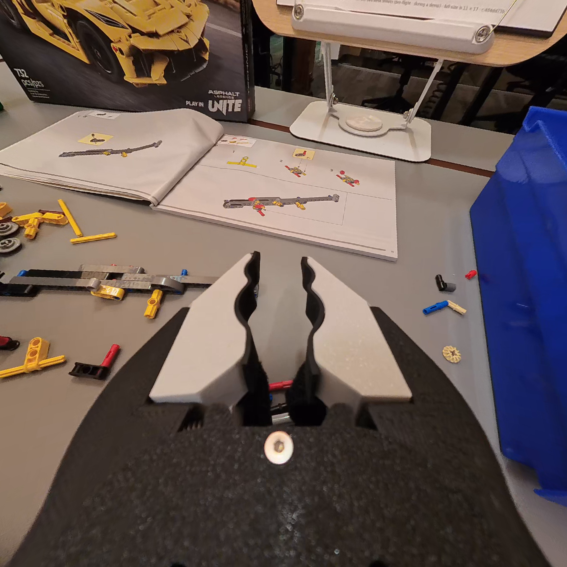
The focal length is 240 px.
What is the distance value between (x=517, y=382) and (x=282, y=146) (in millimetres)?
370

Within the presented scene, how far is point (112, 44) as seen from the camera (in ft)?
1.122

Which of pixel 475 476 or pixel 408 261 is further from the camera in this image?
pixel 408 261

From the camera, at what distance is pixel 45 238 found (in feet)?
0.775

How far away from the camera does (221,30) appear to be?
32.0cm

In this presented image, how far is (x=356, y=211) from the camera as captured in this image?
0.911 ft

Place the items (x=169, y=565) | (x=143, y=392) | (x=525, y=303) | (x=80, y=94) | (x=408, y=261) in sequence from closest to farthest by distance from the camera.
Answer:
(x=169, y=565), (x=143, y=392), (x=525, y=303), (x=408, y=261), (x=80, y=94)

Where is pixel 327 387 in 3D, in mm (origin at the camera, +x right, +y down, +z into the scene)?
(13, 30, 69)

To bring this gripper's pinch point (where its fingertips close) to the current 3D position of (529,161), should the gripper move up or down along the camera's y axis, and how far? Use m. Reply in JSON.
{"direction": "up", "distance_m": 0.086}

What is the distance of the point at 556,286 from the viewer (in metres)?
0.140

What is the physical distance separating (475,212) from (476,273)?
0.293 ft

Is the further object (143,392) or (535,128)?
(535,128)

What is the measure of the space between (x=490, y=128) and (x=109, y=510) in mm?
2866

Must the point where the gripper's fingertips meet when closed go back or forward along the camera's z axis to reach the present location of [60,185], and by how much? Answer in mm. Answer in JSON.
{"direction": "forward", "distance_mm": 129}

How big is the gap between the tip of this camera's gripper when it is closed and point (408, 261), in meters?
0.154

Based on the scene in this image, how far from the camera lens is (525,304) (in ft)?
0.527

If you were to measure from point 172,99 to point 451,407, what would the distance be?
0.517 m

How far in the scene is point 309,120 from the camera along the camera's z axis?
41.6cm

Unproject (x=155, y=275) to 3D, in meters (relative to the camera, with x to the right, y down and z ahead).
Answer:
(-0.117, -0.008, 0.216)

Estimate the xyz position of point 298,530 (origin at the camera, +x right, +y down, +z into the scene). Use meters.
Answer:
(0.002, 0.041, 0.039)

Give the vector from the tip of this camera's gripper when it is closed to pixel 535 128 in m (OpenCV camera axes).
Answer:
(0.213, -0.115, 0.048)

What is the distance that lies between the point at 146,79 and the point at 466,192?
1.641 feet

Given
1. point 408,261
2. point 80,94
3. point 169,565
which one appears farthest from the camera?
point 80,94

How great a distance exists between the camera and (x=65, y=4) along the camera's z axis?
0.316m

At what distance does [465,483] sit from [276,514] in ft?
0.125

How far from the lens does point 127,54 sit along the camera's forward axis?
1.148 feet

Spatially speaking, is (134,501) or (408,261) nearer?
(134,501)
